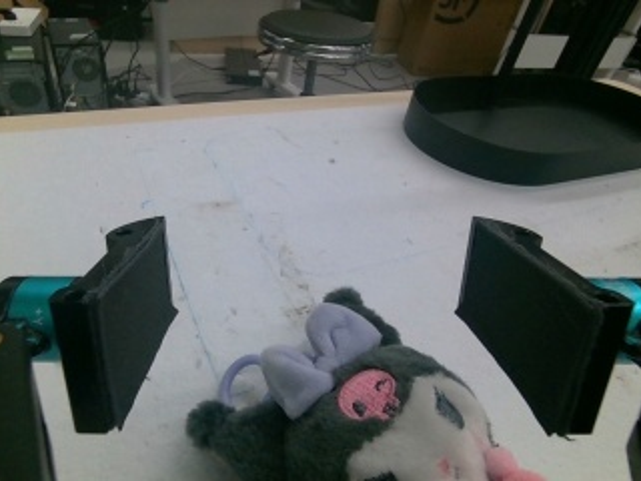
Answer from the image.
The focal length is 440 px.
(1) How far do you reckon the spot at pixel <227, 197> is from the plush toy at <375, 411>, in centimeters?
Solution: approx. 19.1cm
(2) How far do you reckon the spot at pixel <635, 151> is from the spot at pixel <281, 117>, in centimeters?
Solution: approx. 30.8cm
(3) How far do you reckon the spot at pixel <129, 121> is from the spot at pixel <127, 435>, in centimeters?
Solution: approx. 28.4cm
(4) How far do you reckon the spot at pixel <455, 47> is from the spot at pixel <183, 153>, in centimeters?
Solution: approx. 260.3cm
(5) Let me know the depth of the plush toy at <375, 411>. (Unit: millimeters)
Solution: approx. 132mm
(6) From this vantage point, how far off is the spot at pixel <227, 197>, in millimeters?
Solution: approx. 286mm
